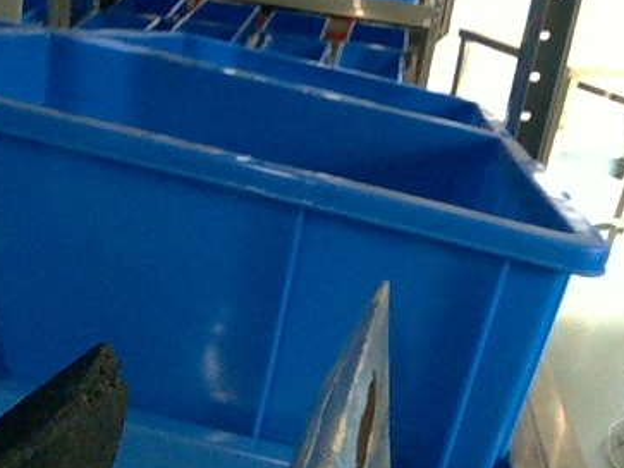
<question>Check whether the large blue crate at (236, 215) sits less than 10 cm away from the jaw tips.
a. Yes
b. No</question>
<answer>b</answer>
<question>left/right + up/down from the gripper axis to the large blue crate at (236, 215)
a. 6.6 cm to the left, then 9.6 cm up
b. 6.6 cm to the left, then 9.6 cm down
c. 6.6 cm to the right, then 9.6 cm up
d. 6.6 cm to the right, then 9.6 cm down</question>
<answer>b</answer>
